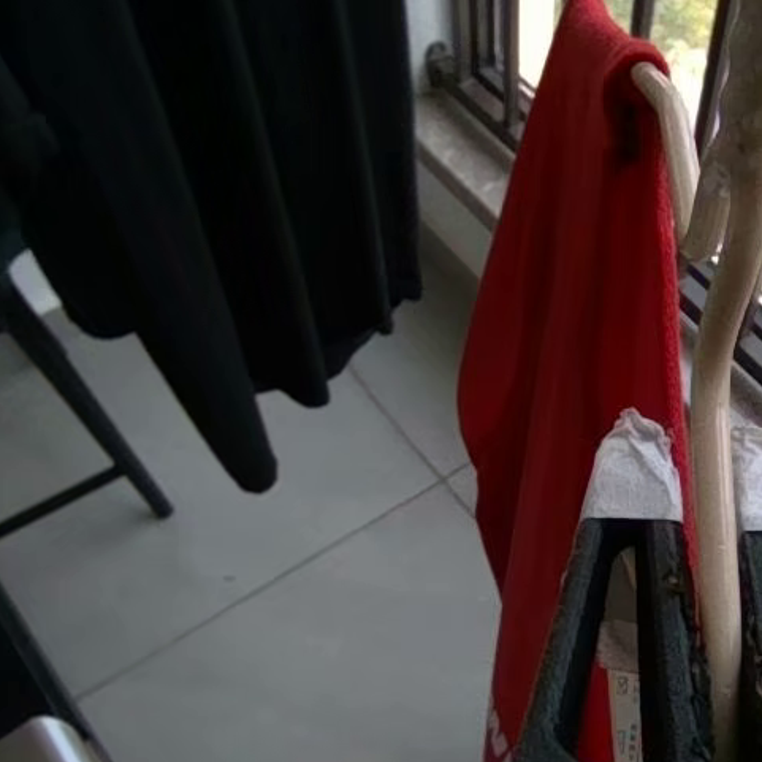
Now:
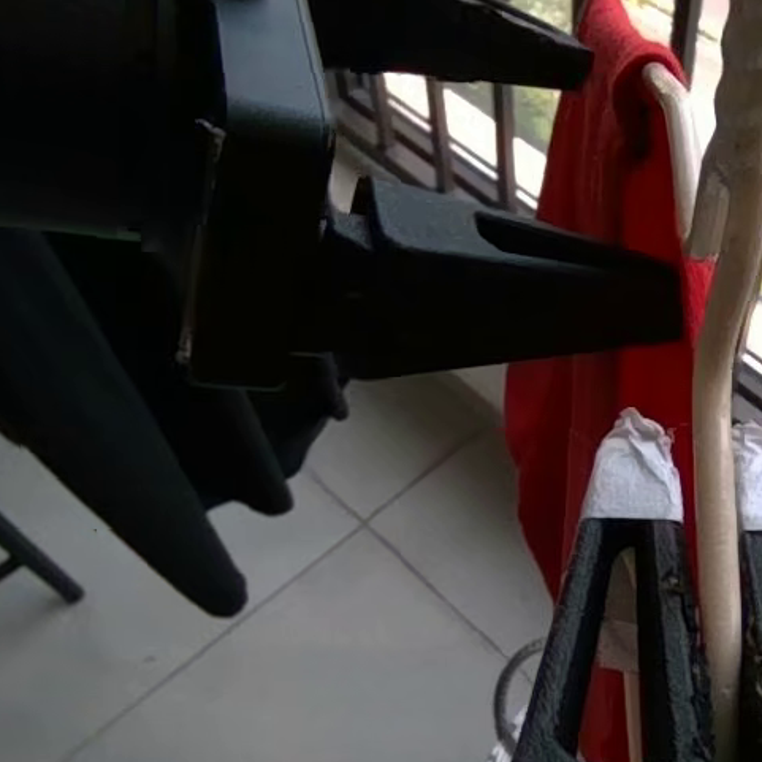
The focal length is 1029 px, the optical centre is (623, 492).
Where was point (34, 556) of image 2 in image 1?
[134, 468]
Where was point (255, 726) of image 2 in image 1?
[319, 656]
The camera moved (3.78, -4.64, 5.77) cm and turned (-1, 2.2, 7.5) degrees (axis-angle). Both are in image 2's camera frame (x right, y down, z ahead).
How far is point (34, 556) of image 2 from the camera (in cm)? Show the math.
In image 1: (134, 468)
Lens distortion: too large to triangulate
Estimated depth ≈ 127.4 cm
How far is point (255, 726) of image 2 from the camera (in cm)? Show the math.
In image 1: (319, 656)
Lens distortion: small
Without the rotation = (319, 656) rotated by (1, -2.2, -7.5) degrees = (300, 681)
Shift in x = 300 - 255 = 45 px
Pixels from centre = 300 - 623 = -323 px
Depth = (focal length * move right - pixels from centre * move ahead) / shift = (1029 * 3.78 - (-323) * 5.77) / 45 = (3889.62 - (-1863.71)) / 45 = 5753.33 / 45 = 127.9 cm
